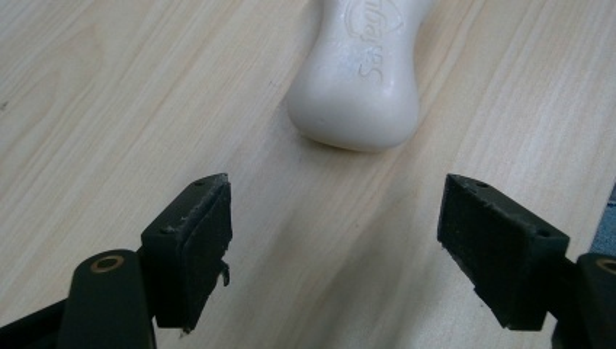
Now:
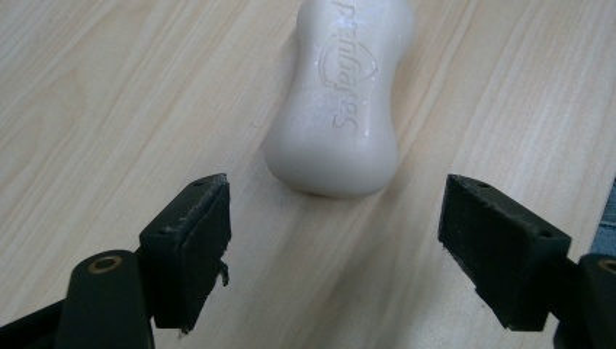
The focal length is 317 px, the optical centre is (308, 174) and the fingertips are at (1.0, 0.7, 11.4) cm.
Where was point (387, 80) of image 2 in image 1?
[411, 35]
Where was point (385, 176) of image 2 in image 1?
[408, 128]
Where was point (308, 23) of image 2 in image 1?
out of view
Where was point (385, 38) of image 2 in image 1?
out of view
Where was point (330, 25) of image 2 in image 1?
out of view
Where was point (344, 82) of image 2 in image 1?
[370, 34]
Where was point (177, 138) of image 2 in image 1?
[196, 95]
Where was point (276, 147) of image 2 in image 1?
[300, 95]
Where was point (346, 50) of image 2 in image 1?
[372, 4]
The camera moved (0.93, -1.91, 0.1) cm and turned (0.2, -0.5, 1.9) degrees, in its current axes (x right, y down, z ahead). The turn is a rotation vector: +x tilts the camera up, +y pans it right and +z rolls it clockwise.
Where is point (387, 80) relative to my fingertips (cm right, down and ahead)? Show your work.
Match in image 1: (411, 35)
Lens distortion: small
Without the rotation = (411, 35) rotated by (-0.2, 0.5, -1.9) degrees = (409, 33)
Shift in y = 33 - 80 = -47 px
Pixels from centre = 33 - 174 = -141 px
Depth = (focal length · move down - pixels from centre · move ahead) / shift = (317 · (-1.91) - (-141) · 0.1) / (-47) = (-605.47 - (-14.1)) / (-47) = -591.37 / (-47) = 12.6 cm
Right of the camera = (x - centre x) · depth / focal length = (387 - 308) · 12.6 / 317 = 3.1 cm
Down from the camera = (y - centre y) · depth / focal length = (80 - 174) · 12.6 / 317 = -3.7 cm
Offset = (right, down, depth) - fingertips = (3.1, -3.7, 12.6) - (1.0, 0.7, 11.4) = (2.1, -4.4, 1.2) cm
If I closed now, would that point be between the fingertips? no
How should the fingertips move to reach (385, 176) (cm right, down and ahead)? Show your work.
Match in image 1: (408, 128)
Lens distortion: small
Without the rotation = (408, 128) rotated by (-0.2, 0.5, -1.9) degrees = (409, 126)
Shift in y = 126 - 176 = -50 px
Pixels from centre = 126 - 174 = -48 px
Depth = (focal length · move down - pixels from centre · move ahead) / shift = (317 · (-1.91) - (-48) · 0.1) / (-50) = (-605.47 - (-4.8)) / (-50) = -600.67 / (-50) = 12.0 cm
Right of the camera = (x - centre x) · depth / focal length = (385 - 308) · 12.0 / 317 = 2.9 cm
Down from the camera = (y - centre y) · depth / focal length = (176 - 174) · 12.0 / 317 = 0.1 cm
Offset = (right, down, depth) - fingertips = (2.9, 0.1, 12.0) - (1.0, 0.7, 11.4) = (1.9, -0.6, 0.6) cm
If I closed now, would that point be between the fingertips? maybe
